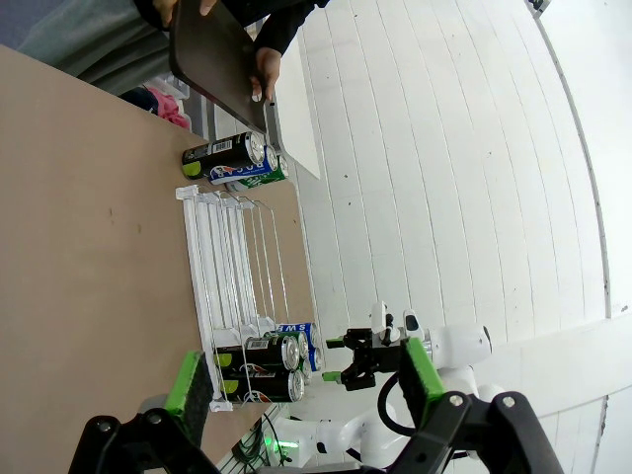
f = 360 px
Input: Report the depth value at the rack at pixel x=212, y=268.
A) 0.18 m B) 0.62 m C) 0.33 m
Output: B
Input: Distance, the spot at x=591, y=137 to the rack at pixel x=212, y=268?
A) 2.41 m B) 1.11 m
Output: A
Input: need distance the spot at x=25, y=205 to the spot at x=204, y=140
A) 0.65 m B) 0.41 m C) 1.02 m
Output: B
Input: nearer the camera? the spot at x=412, y=205 or the spot at x=204, y=140
A) the spot at x=412, y=205 B) the spot at x=204, y=140
Output: B
Input: Figure out whether the spot at x=591, y=137 or the spot at x=135, y=263 is nearer the camera.
A) the spot at x=591, y=137 B) the spot at x=135, y=263
Output: B
